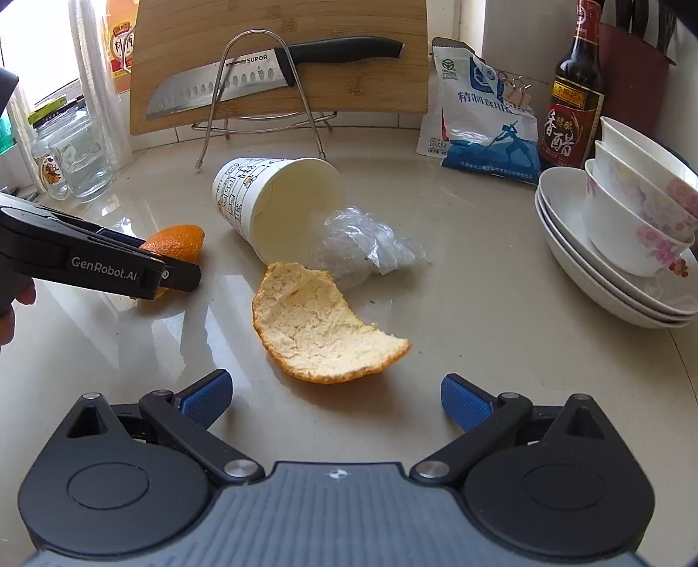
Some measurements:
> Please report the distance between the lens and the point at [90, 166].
28.7cm.
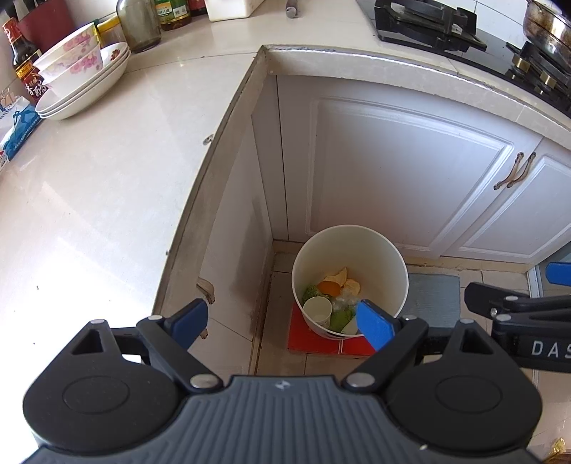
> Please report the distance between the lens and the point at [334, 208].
74.6cm.
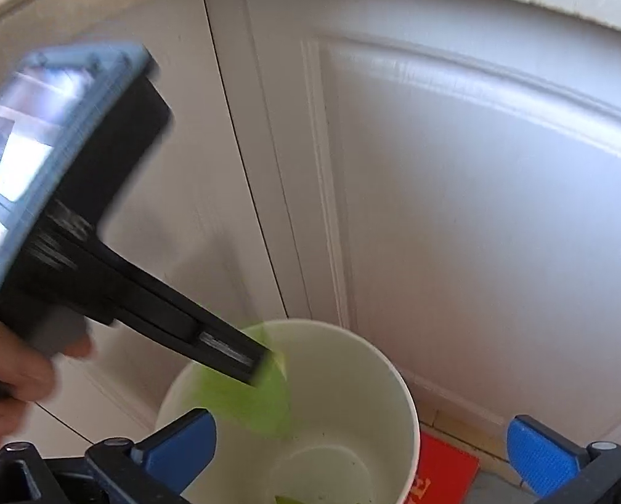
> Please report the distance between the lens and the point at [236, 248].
63.3cm.
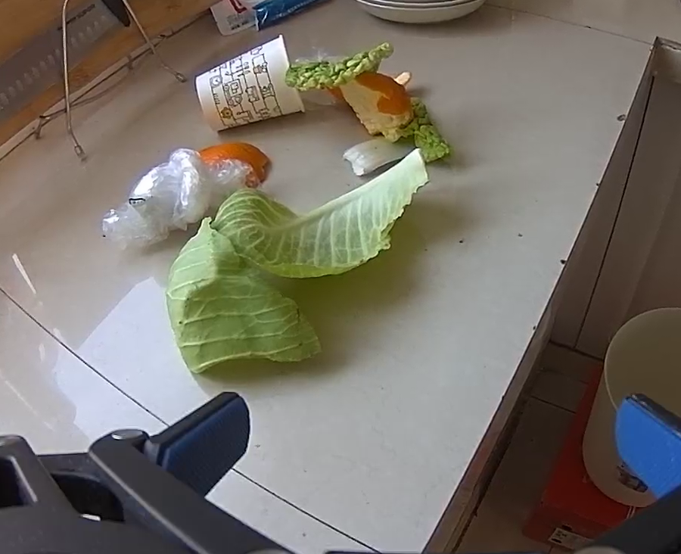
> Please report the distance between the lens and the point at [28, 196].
46.8cm.
